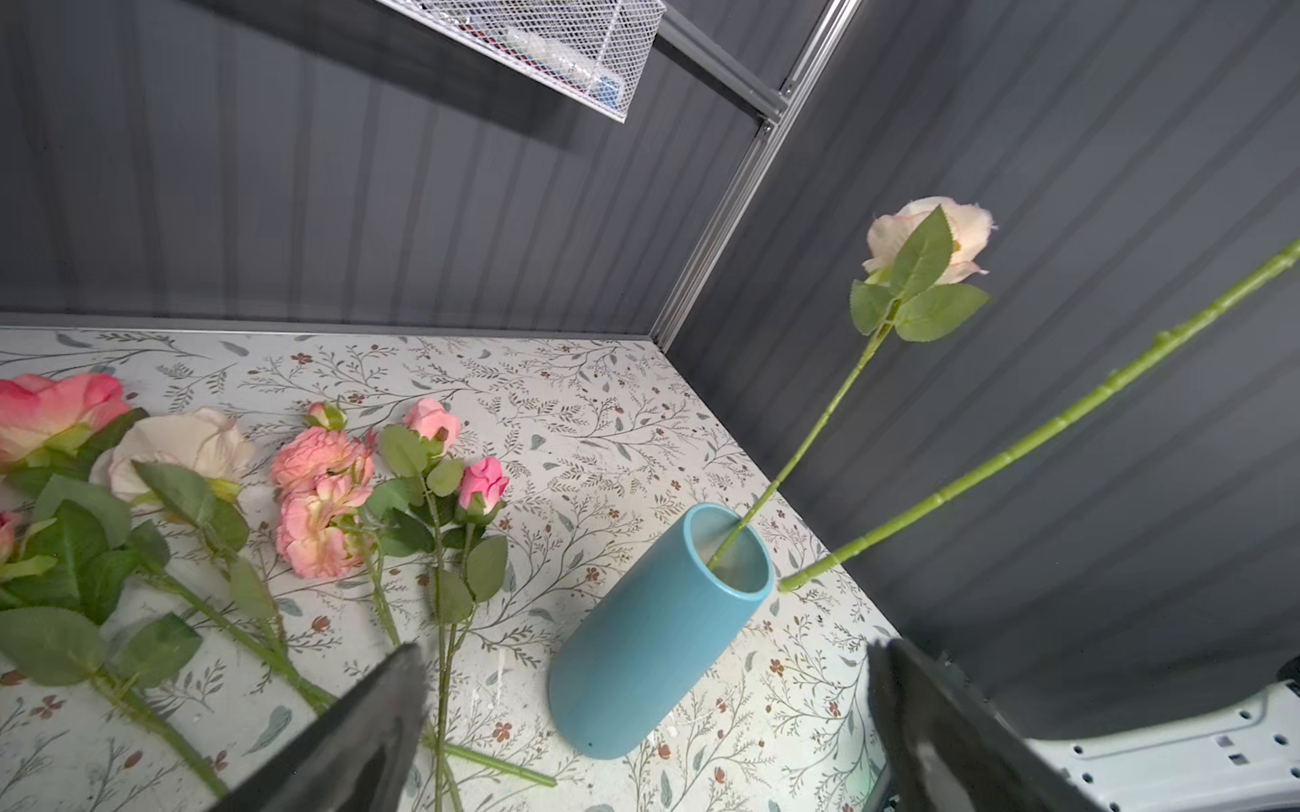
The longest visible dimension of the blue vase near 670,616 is 219 mm.
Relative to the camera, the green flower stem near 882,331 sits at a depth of 313 mm.
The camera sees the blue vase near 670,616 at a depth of 289 mm.
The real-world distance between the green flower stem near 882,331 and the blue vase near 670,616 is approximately 228 mm.
